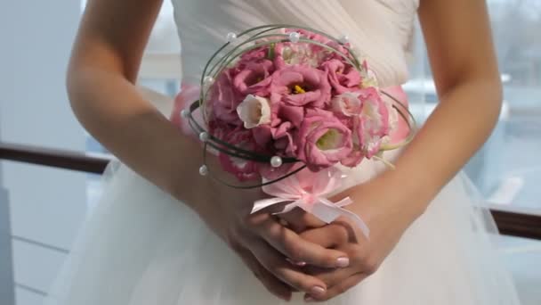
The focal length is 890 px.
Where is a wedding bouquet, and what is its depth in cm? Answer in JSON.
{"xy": [293, 114], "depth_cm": 82.7}
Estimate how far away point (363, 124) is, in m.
0.845
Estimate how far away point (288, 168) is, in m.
0.872
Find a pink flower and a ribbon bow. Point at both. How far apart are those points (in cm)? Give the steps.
Pink flower: at (369, 127), depth ≈ 85.1 cm
Ribbon bow: at (310, 196), depth ≈ 89.4 cm
Offset across the image ≈ 8.7 cm
Depth offset = 89.4 - 85.1 = 4.3 cm
Total distance = √(offset across the image² + depth offset²) = √(8.7² + 4.3²) = 9.7 cm
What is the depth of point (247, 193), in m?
0.942
